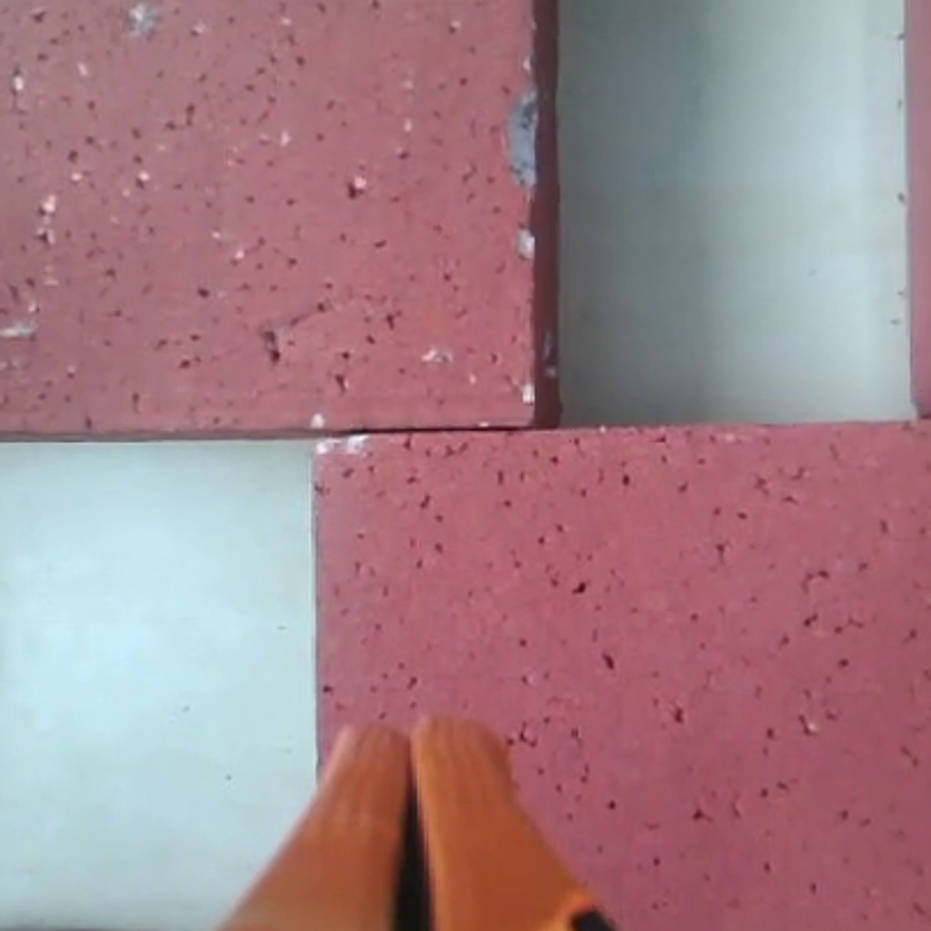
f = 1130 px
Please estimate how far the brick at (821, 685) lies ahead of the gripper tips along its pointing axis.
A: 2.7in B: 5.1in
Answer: A
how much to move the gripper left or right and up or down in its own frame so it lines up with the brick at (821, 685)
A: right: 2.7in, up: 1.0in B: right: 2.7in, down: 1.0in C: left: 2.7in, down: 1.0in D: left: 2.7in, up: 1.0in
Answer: B
